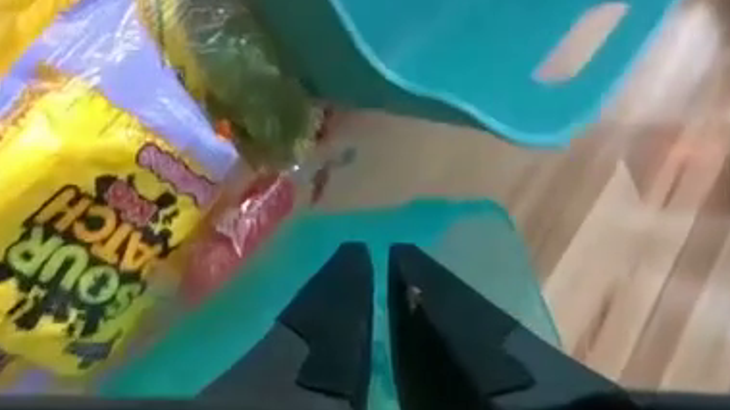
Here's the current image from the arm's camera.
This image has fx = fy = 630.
**Work out how far the spot at pixel (6, 77) is from the camera's viewpoint. Measure in centimetres. Round it.**
Approximately 12 cm

**quick check: the spot at pixel (659, 378) or the spot at pixel (409, 314) closer to cam?**
The spot at pixel (409, 314)

**I'm checking: the spot at pixel (60, 314) further than 6.2 cm from the camera? (yes/no)**
Yes

**Camera distance of the spot at pixel (680, 131)? Measure in centimetres. Round it.**
Approximately 38 cm

